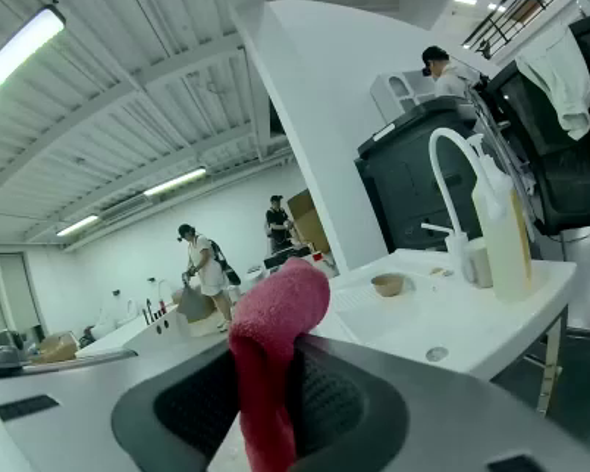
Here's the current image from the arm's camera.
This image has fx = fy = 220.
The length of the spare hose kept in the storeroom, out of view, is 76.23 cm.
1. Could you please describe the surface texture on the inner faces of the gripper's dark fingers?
The inner faces have a fine, bumpy, grid-like texture.
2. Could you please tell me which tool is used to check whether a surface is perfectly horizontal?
A spirit level
3. Tell me which of the pink cloth near (x=275, y=349) and the surface at (x=178, y=263) sits nearer to the lens.
pink cloth near (x=275, y=349)
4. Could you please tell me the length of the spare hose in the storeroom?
76.23 cm
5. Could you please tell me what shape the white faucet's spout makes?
A curved arch
6. What distance separates the surface at (x=194, y=205) from the camera? Give it in centimetres.
436
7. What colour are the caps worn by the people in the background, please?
Black
